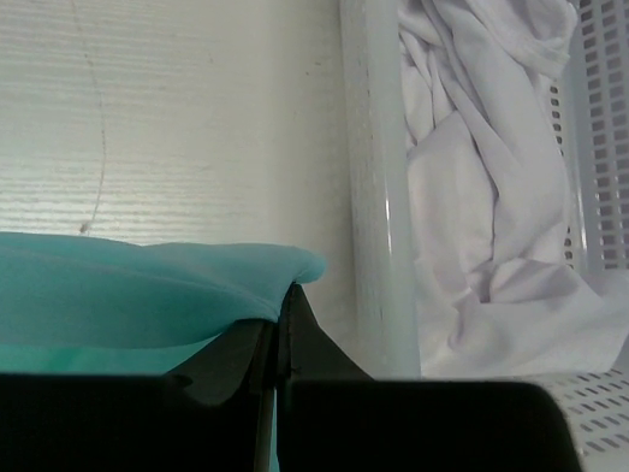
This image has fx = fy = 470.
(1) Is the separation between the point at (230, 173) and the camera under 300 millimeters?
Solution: Yes.
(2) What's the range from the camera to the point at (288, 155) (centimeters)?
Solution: Roughly 27.3 centimeters.
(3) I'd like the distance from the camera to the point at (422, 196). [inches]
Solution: About 9.7 inches from the camera.
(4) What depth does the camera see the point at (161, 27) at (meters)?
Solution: The camera is 0.252 meters from the point at (161, 27).
